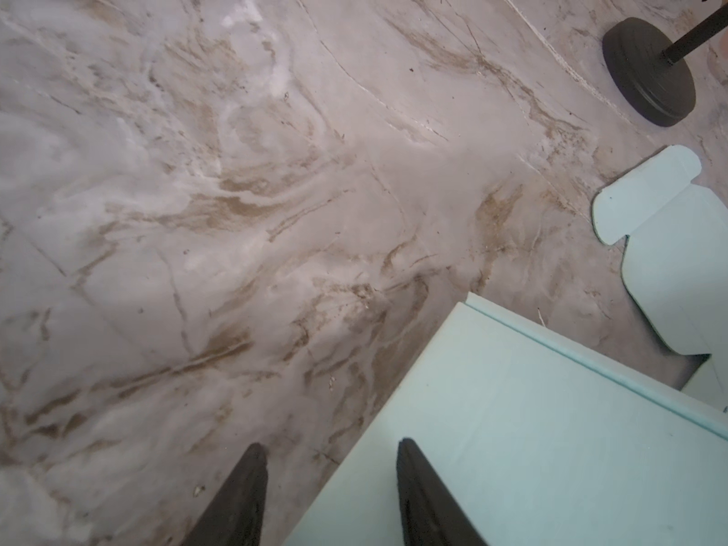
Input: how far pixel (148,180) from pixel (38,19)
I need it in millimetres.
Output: 85 millimetres
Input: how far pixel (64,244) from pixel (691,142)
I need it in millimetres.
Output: 543 millimetres
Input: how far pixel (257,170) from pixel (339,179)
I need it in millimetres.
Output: 45 millimetres
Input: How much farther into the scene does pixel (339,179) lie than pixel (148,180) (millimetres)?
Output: 43 millimetres
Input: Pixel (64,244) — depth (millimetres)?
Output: 109 millimetres
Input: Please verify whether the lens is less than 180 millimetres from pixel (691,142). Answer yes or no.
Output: no
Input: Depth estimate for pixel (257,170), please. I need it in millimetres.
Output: 153 millimetres
